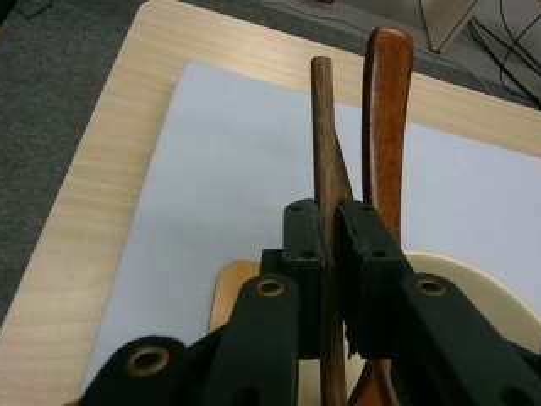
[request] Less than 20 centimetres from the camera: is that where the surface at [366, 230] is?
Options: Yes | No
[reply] Yes
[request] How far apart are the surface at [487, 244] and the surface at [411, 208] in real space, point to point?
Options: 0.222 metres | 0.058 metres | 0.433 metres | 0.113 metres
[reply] 0.058 metres
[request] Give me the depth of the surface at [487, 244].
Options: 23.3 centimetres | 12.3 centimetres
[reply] 23.3 centimetres
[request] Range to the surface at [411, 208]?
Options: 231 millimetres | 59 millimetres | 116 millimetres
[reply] 231 millimetres
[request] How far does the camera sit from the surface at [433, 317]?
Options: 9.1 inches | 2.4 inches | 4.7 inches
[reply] 2.4 inches
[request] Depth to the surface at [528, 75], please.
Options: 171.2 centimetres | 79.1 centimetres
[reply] 171.2 centimetres
